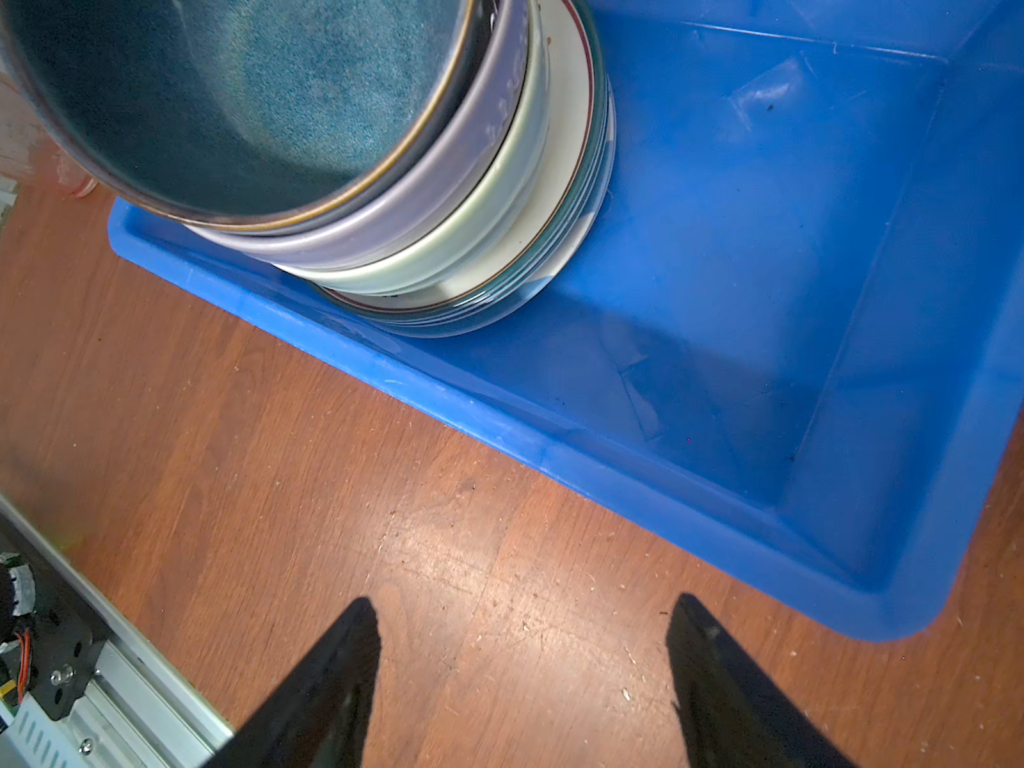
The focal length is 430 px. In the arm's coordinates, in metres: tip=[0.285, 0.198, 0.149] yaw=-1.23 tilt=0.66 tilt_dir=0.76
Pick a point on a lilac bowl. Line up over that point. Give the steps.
Lilac bowl: pixel (438, 178)
Spot straight below the gripper: (597, 509)
Offset right in the picture ≈ -0.031 m
Offset up in the picture ≈ 0.112 m
Picture right, in the arm's axes = (cos(yaw), sin(yaw)) = (cos(-1.23), sin(-1.23)) = (0.334, -0.942)
Picture up, in the arm's axes = (-sin(yaw), cos(yaw)) = (0.942, 0.334)
Move = offset right * picture right + offset up * picture up = -0.031 * (0.334, -0.942) + 0.112 * (0.942, 0.334) = (0.095, 0.067) m
New position = tip + move = (0.285, 0.198) + (0.095, 0.067) = (0.380, 0.265) m
Length of the move = sqrt(0.095^2 + 0.067^2) = 0.116 m
Lined up to begin with (within 0.02 m)? 0.116 >= 0.02, so no
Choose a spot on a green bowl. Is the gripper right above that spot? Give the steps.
Green bowl: pixel (498, 222)
Spot straight below the gripper: (597, 509)
Offset right in the picture ≈ -0.026 m
Offset up in the picture ≈ 0.115 m
Picture right, in the arm's axes = (cos(yaw), sin(yaw)) = (cos(-1.23), sin(-1.23)) = (0.334, -0.942)
Picture up, in the arm's axes = (-sin(yaw), cos(yaw)) = (0.942, 0.334)
Move = offset right * picture right + offset up * picture up = -0.026 * (0.334, -0.942) + 0.115 * (0.942, 0.334) = (0.100, 0.063) m
New position = tip + move = (0.285, 0.198) + (0.100, 0.063) = (0.385, 0.261) m
Length of the move = sqrt(0.100^2 + 0.063^2) = 0.118 m
Lined up (within 0.02 m)? 0.118 >= 0.02, so no
